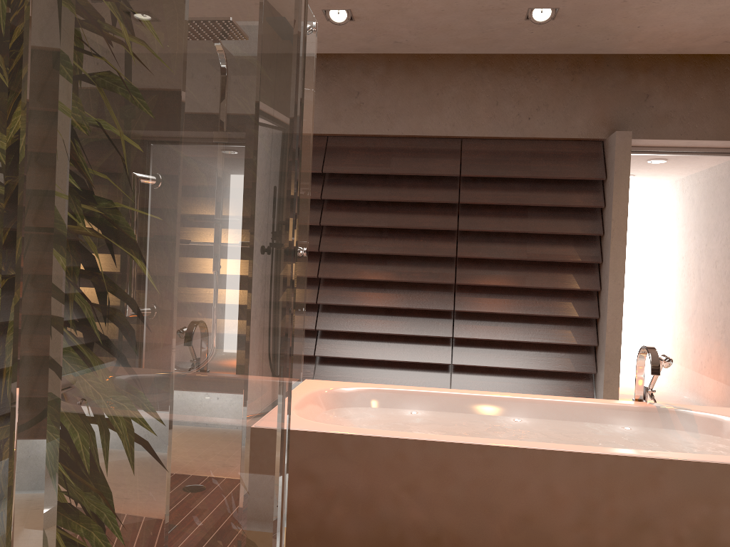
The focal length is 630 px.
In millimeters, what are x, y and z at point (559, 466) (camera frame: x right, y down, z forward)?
(619, 614, 2007)

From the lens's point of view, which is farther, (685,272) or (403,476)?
(685,272)

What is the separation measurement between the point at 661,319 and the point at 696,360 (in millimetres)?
383

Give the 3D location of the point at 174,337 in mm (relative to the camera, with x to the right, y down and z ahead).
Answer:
(-95, 32, 314)

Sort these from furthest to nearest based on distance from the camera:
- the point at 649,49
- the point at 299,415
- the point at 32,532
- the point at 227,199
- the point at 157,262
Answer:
the point at 649,49
the point at 299,415
the point at 227,199
the point at 157,262
the point at 32,532

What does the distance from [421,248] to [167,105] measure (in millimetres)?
4207

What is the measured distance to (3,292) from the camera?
8.7 inches

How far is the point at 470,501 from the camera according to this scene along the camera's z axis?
6.70 feet

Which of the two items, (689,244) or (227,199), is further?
(689,244)

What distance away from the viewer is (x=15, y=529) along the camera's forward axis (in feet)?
0.73

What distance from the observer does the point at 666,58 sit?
431cm

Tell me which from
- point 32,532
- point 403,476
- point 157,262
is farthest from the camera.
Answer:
point 403,476

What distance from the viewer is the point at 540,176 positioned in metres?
4.35

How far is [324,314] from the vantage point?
4.60 metres

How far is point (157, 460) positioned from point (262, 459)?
7.5 inches

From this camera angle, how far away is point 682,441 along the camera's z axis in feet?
8.22

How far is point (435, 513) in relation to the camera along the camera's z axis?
2.06m

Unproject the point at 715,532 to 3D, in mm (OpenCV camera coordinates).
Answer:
(1080, 799, 1949)

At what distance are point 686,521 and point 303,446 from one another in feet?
4.02

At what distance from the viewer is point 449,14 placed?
3589 mm

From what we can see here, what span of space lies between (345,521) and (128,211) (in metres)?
2.02

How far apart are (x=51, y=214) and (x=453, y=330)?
4471mm
